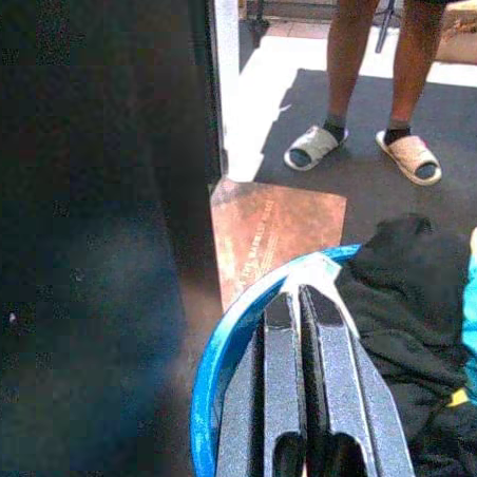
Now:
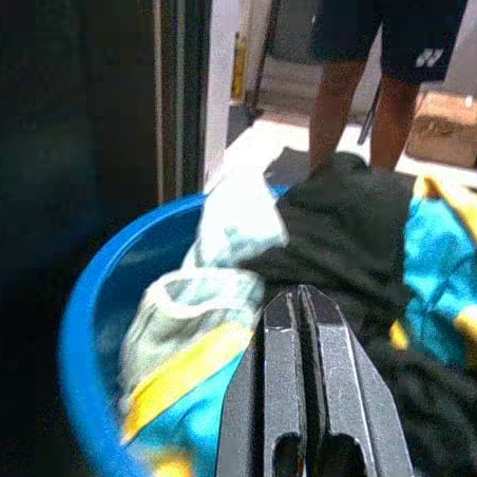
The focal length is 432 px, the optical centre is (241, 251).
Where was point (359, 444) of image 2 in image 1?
on the gripper
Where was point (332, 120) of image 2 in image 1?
[353, 51]
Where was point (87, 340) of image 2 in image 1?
out of view
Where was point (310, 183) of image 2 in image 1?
[369, 255]
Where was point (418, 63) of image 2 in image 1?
out of view
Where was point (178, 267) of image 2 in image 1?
hidden
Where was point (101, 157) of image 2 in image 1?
[176, 266]
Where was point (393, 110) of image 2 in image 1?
[418, 32]
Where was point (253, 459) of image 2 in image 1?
on the gripper
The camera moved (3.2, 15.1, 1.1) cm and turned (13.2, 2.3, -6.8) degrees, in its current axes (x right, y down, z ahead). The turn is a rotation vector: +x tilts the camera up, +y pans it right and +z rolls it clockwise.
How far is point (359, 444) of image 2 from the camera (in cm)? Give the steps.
In image 1: it moves with the camera, so can't triangulate
Estimated depth: about 6.7 cm
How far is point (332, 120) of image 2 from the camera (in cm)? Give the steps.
In image 1: (353, 51)
Lens distortion: small
Corrected for the turn = (353, 51) rotated by (-13.2, -2.3, 6.8) degrees = (343, 175)
Parallax in y = 175 - 120 = 55 px
Pixels from centre = 175 - 251 = -76 px
Depth = (focal length * move down - pixels from centre * move ahead) / parallax = (432 * 15.1 - (-76) * 1.1) / 55 = (6523.2 - (-83.6)) / 55 = 6606.8 / 55 = 120.1 cm
